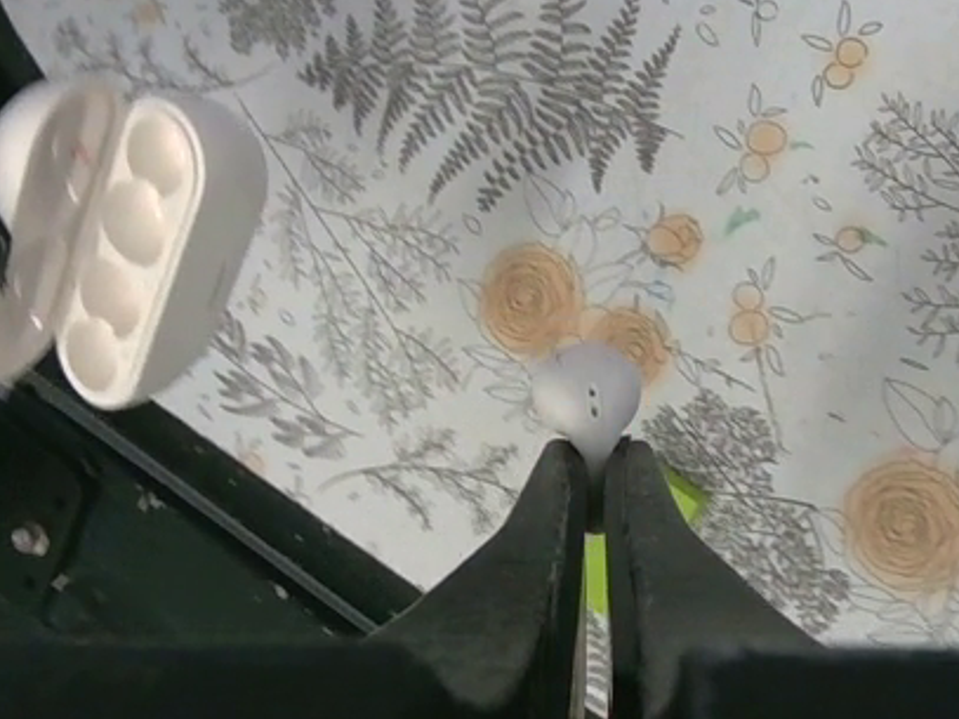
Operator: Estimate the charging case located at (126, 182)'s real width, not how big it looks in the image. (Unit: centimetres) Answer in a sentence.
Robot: The physical width of the charging case located at (126, 182) comes out to 4.1 centimetres.
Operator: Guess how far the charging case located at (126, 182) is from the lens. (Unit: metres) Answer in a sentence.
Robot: Seen from the camera, the charging case located at (126, 182) lies at a depth of 0.187 metres.
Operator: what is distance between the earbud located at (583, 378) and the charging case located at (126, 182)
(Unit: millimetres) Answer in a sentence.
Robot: The Euclidean distance from the earbud located at (583, 378) to the charging case located at (126, 182) measures 101 millimetres.
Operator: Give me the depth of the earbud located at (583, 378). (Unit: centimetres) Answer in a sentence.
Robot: The distance from the camera to the earbud located at (583, 378) is 14.4 centimetres.
